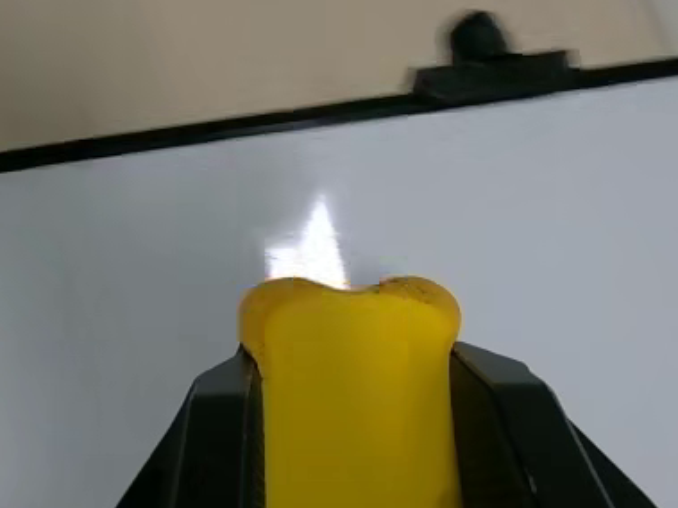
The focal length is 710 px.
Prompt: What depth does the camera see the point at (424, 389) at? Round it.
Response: About 9 centimeters.

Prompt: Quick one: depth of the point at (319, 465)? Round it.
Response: About 8 centimeters.

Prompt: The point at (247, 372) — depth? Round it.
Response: About 9 centimeters.

